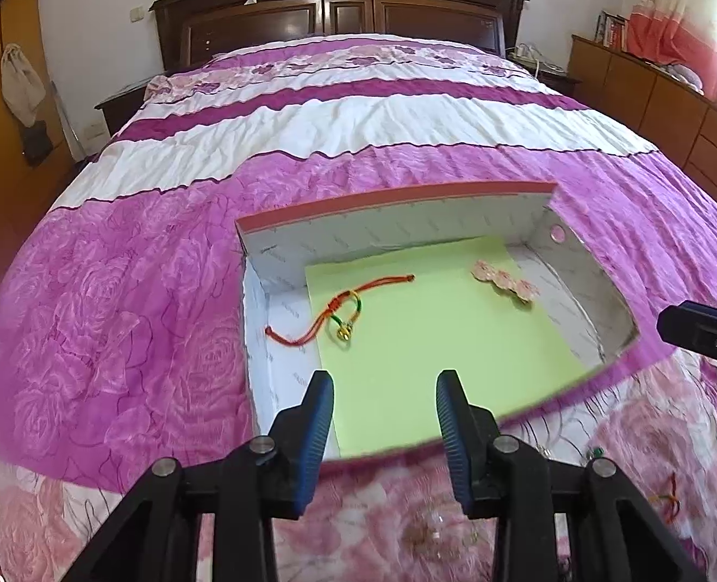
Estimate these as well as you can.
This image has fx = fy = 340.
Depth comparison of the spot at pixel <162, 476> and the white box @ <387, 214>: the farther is the white box @ <387, 214>.
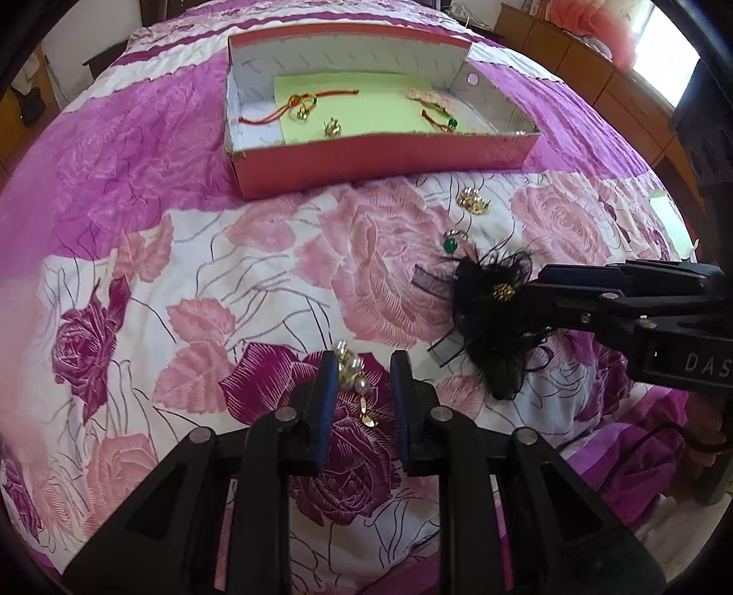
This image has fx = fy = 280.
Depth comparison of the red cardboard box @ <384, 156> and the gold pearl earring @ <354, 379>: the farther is the red cardboard box.
